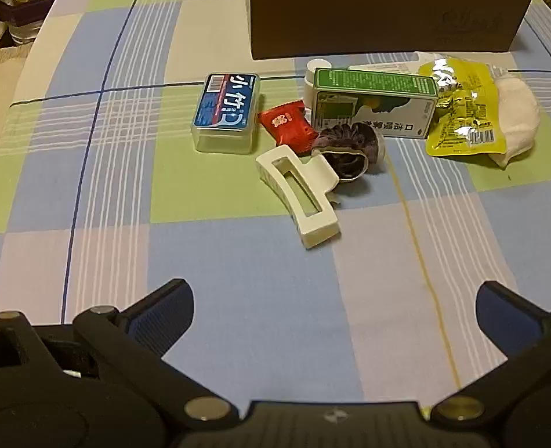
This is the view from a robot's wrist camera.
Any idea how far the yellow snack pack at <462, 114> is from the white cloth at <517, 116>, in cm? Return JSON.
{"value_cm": 5.9}

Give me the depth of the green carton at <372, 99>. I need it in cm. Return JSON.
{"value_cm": 37.1}

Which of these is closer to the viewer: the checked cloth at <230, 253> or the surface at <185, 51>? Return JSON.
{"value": "checked cloth at <230, 253>"}

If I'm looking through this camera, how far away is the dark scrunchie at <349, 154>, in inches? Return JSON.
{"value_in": 13.7}

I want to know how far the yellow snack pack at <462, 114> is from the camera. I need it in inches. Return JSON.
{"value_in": 15.2}

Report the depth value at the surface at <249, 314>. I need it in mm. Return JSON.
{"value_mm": 319}

